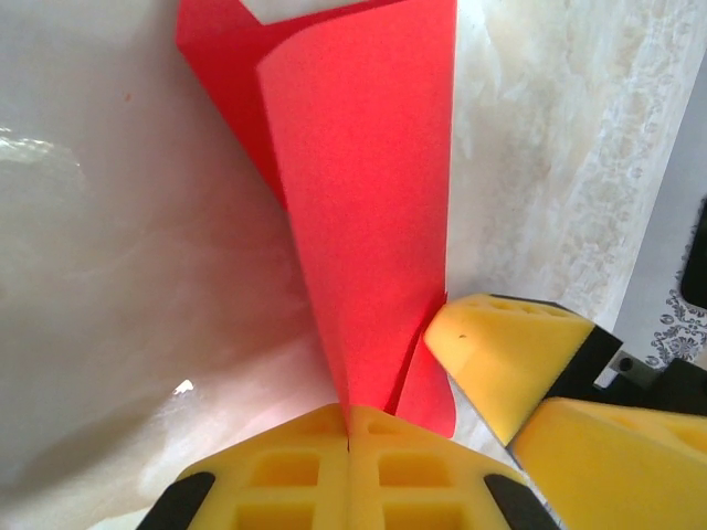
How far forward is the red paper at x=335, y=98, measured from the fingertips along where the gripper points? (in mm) 31
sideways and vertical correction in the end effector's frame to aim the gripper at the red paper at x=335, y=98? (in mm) left: 3, up: 64
